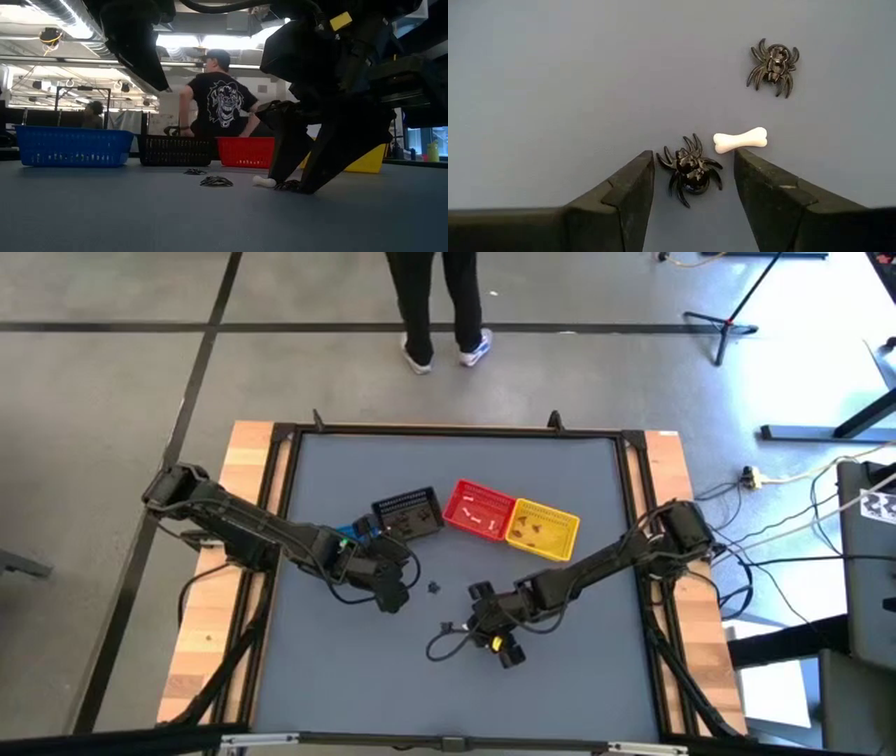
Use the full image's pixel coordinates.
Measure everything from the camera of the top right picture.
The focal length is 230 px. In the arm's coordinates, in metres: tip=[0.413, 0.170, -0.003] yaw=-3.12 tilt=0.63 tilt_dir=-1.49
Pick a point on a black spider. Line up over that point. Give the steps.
Black spider: at (689, 170)
Spot straight below the gripper: (693, 164)
Error right in the image ≈ -0.003 m
Error up in the image ≈ -0.003 m
Image right, in the arm's axes = (cos(yaw), sin(yaw)) = (cos(-3.12), sin(-3.12)) = (-1.000, -0.022)
Image up, in the arm's axes = (-sin(yaw), cos(yaw)) = (0.022, -1.000)
Move = error right · image right + error up · image up = -0.003 · (-1.000, -0.022) + (-0.003) · (0.022, -1.000) = (0.003, 0.003) m
Goal = tip + move = (0.413, 0.170) + (0.003, 0.003) = (0.416, 0.173) m
Length of the move = √(0.003² + 0.003²) = 0.004 m
Lined up to begin with (within 0.02 m)? 0.004 < 0.02, so yes
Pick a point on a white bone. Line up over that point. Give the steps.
White bone: at (740, 140)
Spot straight below the gripper: (693, 164)
Error right in the image ≈ 0.022 m
Error up in the image ≈ 0.012 m
Image right, in the arm's axes = (cos(yaw), sin(yaw)) = (cos(-3.12), sin(-3.12)) = (-1.000, -0.022)
Image up, in the arm's axes = (-sin(yaw), cos(yaw)) = (0.022, -1.000)
Move = error right · image right + error up · image up = 0.022 · (-1.000, -0.022) + 0.012 · (0.022, -1.000) = (-0.022, -0.012) m
Goal = tip + move = (0.413, 0.170) + (-0.022, -0.012) = (0.391, 0.158) m
Length of the move = √((-0.022)² + (-0.012)²) = 0.025 m
Lined up to begin with (within 0.02 m)? 0.025 ≥ 0.02, so no
